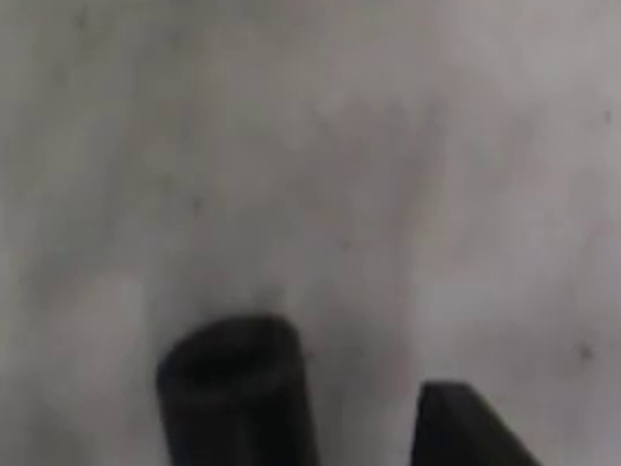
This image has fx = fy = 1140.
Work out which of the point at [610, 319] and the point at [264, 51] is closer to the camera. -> the point at [264, 51]
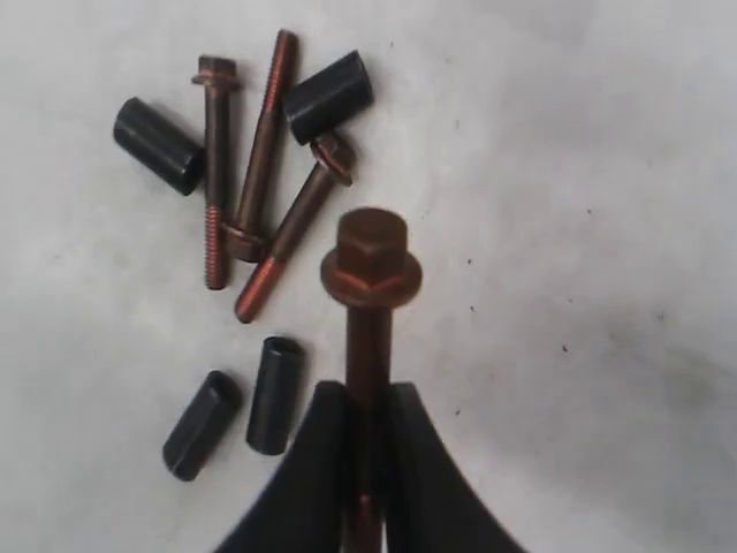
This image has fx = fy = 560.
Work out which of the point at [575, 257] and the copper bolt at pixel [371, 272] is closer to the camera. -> the copper bolt at pixel [371, 272]
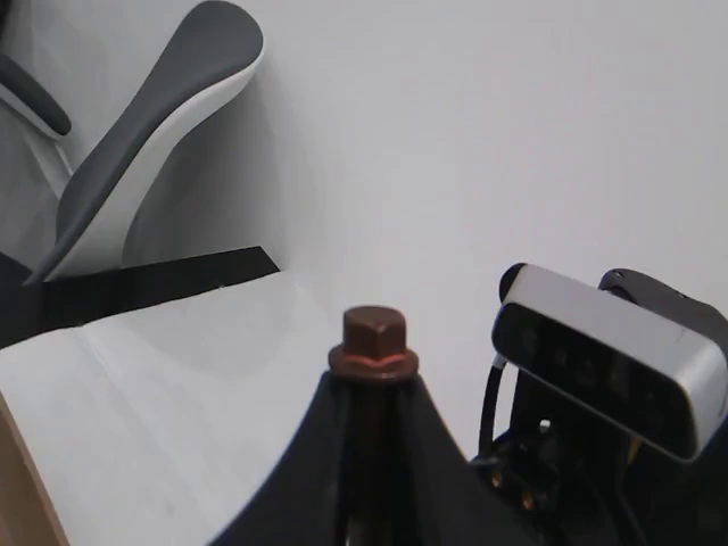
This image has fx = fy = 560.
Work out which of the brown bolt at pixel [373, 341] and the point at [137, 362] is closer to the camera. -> the brown bolt at pixel [373, 341]
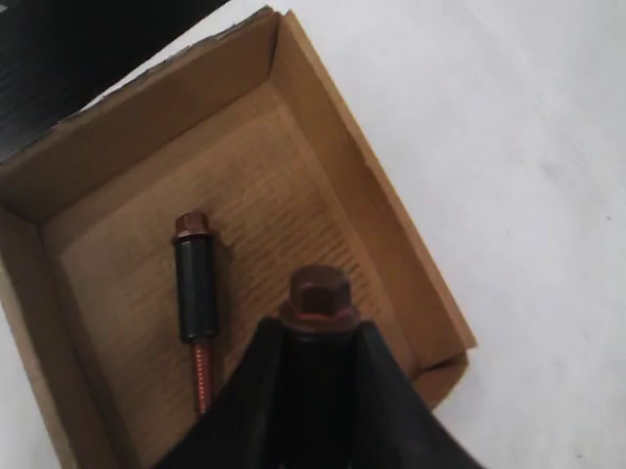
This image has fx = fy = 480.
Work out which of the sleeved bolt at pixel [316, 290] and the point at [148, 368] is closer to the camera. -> the sleeved bolt at pixel [316, 290]
